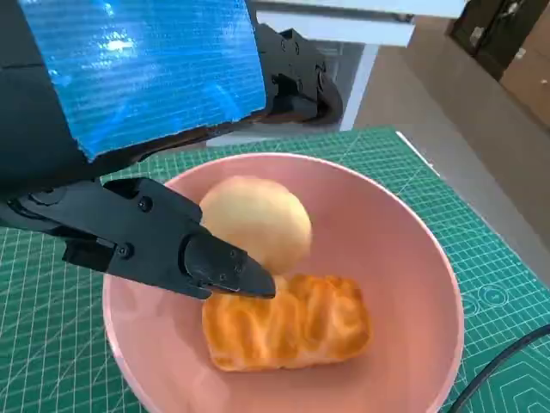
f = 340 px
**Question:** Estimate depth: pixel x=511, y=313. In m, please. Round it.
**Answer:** 0.31 m

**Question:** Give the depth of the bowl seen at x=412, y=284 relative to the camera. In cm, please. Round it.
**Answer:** 22 cm

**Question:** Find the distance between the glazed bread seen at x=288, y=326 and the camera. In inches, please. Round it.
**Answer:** 8 in

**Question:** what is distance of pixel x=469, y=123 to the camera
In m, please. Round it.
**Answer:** 2.03 m

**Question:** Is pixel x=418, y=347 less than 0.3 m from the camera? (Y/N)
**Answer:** Y

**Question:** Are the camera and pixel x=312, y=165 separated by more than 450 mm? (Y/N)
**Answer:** N

